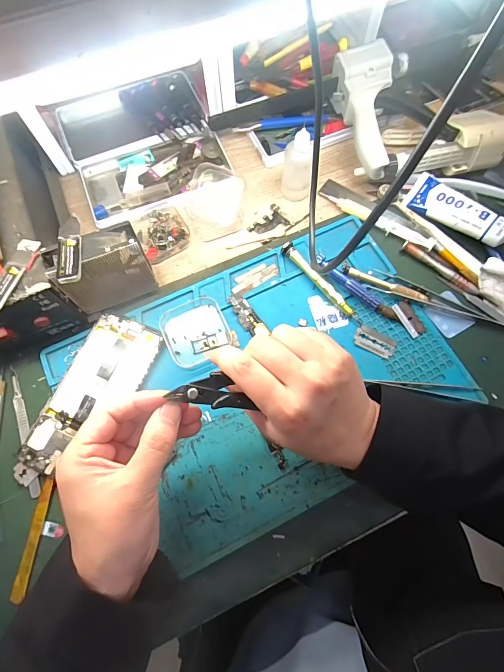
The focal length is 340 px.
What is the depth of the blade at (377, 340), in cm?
35.4
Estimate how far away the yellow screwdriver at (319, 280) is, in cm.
37.0
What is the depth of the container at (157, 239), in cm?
40.1
